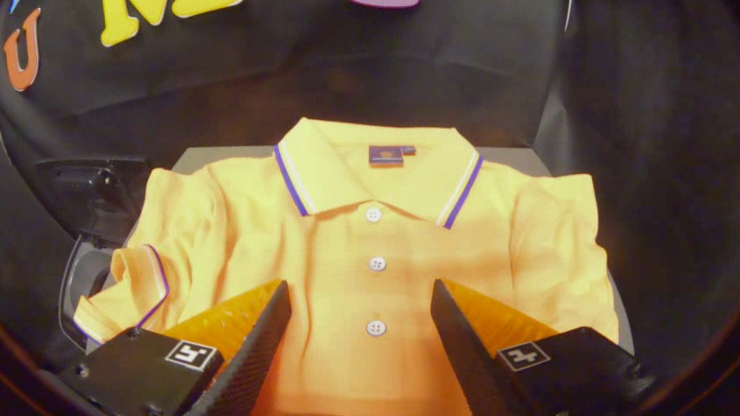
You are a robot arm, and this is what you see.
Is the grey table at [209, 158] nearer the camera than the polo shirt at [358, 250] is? Nope.
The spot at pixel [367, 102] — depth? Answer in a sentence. I'd say 53.4 cm.
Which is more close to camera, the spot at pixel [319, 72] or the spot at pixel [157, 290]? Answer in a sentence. The spot at pixel [157, 290] is closest.
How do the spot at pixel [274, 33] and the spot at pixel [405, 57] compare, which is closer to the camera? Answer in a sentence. It's the spot at pixel [274, 33].
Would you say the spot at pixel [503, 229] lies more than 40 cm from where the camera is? Nope.
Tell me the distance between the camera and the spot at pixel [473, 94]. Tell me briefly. 48.6 cm, roughly.
